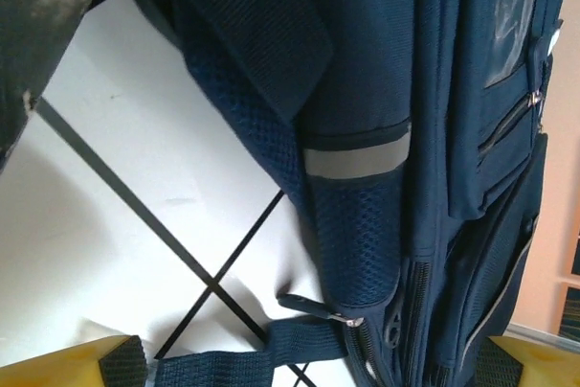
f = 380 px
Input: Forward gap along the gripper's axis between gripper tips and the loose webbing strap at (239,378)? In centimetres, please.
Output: 3.3
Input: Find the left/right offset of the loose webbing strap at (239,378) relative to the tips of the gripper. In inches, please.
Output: left 1.0
